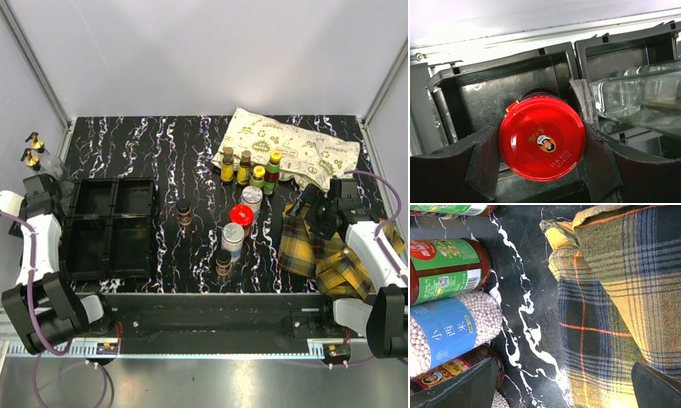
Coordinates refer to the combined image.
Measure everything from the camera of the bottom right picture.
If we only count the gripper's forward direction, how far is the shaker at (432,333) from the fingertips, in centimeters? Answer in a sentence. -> The gripper's remaining advance to be level with the shaker at (432,333) is 4.8 centimeters.
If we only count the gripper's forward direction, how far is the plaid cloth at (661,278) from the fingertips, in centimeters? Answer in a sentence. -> The gripper's remaining advance to be level with the plaid cloth at (661,278) is 3.1 centimeters.
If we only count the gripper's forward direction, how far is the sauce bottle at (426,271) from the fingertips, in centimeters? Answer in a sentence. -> The gripper's remaining advance to be level with the sauce bottle at (426,271) is 8.0 centimeters.
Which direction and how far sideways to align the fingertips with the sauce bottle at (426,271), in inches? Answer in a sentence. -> The left/right gap between the gripper fingers and the sauce bottle at (426,271) measures 4.2 inches to the left.
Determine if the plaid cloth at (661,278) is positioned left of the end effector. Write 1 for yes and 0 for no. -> 0
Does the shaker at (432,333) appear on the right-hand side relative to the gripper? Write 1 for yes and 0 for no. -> 0
